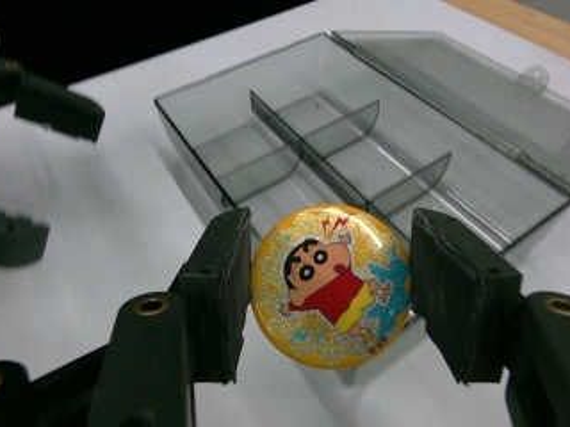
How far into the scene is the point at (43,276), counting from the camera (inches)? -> 8.2
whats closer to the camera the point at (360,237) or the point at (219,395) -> point at (360,237)
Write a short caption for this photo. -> Gripper holding a round badge near an open box
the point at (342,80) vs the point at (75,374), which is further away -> point at (342,80)
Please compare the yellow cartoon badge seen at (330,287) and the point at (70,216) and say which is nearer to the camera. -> yellow cartoon badge seen at (330,287)
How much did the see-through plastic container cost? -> I can't tell its price from the photo.
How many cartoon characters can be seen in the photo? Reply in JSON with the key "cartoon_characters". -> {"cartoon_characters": 1}
